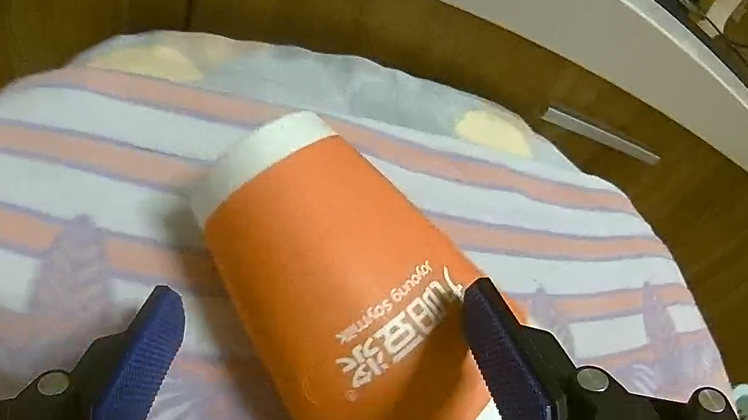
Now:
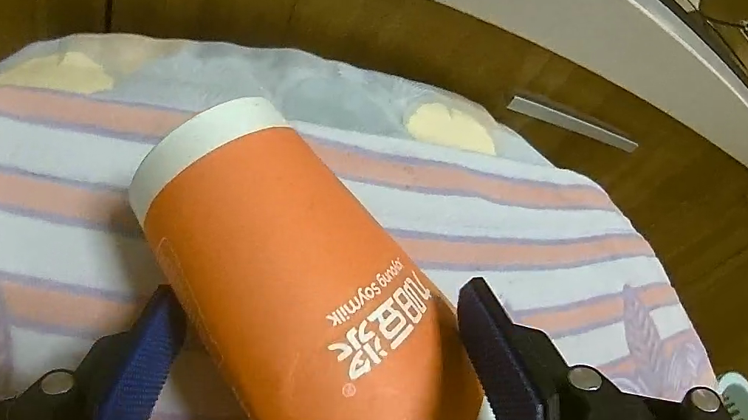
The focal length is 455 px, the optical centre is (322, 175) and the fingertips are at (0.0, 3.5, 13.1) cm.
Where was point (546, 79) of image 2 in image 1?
[578, 94]
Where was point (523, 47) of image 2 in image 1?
[558, 63]
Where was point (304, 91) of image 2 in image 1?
[367, 94]
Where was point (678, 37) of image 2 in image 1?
[699, 59]
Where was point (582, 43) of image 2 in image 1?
[611, 62]
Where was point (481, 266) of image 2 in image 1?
[516, 252]
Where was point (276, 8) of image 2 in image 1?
[346, 18]
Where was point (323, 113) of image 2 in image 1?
[383, 113]
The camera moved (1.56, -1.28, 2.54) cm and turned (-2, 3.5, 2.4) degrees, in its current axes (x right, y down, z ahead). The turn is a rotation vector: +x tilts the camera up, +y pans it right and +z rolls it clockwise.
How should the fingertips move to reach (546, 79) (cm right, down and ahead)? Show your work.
In image 1: (578, 94)
Lens distortion: too large to triangulate
Depth ≈ 24.8 cm
Right of the camera ≈ 13.5 cm
Down from the camera ≈ -5.8 cm
Offset = (right, down, depth) − fingertips = (13.5, -5.8, 24.8) − (0.0, 3.5, 13.1) = (13.5, -9.3, 11.7) cm
Between the fingers? no
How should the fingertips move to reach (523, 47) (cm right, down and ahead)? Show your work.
In image 1: (558, 63)
Lens distortion: too large to triangulate
Depth ≈ 22.7 cm
Right of the camera ≈ 11.1 cm
Down from the camera ≈ -7.1 cm
Offset = (right, down, depth) − fingertips = (11.1, -7.1, 22.7) − (0.0, 3.5, 13.1) = (11.1, -10.6, 9.6) cm
Between the fingers? no
